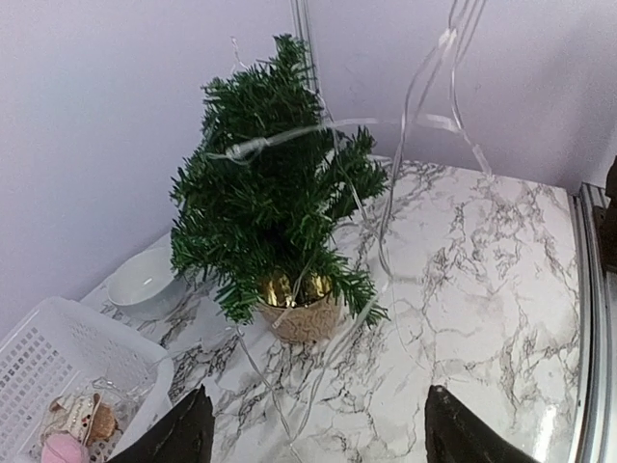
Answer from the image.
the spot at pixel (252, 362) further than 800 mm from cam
no
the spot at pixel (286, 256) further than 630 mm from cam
no
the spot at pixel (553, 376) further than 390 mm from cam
no
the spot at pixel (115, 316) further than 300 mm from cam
yes
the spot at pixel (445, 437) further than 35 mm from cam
yes
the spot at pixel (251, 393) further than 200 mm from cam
yes
